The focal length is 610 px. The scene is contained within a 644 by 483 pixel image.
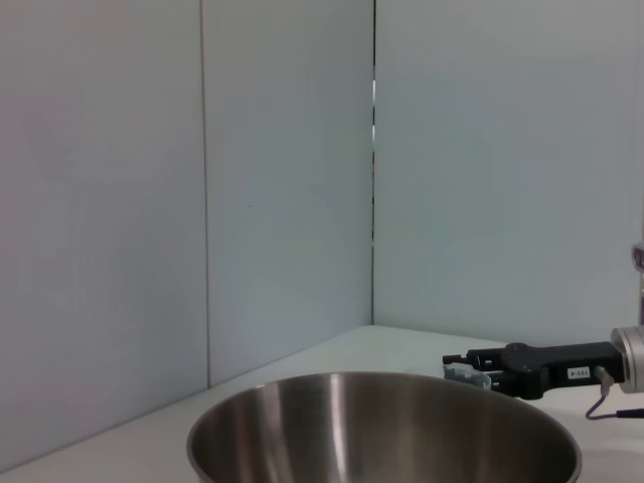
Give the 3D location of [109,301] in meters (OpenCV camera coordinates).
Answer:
(-0.193, 0.054, 0.579)

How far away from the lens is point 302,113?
832 mm

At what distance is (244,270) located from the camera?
2.438 feet

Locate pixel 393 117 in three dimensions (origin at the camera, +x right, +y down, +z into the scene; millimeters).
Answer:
(127, -205, 988)

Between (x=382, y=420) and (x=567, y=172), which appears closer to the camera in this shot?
(x=382, y=420)

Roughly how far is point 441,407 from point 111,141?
375mm

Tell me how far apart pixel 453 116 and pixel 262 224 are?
0.362 m

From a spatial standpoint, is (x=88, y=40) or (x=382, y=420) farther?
(x=88, y=40)

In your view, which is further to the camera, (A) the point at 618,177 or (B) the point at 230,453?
(A) the point at 618,177

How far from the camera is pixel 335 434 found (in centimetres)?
45.3

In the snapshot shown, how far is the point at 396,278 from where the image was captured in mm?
1006

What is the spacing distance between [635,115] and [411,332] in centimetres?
43.5

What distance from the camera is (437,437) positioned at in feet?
1.453

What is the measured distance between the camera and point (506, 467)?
40.2cm

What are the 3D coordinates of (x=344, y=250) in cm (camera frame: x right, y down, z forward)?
(4.5, 0.9, 94.6)

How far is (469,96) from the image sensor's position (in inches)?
36.01

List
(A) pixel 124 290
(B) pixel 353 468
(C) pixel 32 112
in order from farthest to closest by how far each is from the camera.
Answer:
1. (A) pixel 124 290
2. (C) pixel 32 112
3. (B) pixel 353 468

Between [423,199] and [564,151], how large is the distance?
0.714ft

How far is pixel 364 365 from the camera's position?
0.785 meters

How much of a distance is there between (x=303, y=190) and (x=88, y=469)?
45.6 cm

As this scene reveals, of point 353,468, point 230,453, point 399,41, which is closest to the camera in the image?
point 230,453

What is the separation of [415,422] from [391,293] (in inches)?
22.23

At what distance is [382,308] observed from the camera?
102.4 centimetres
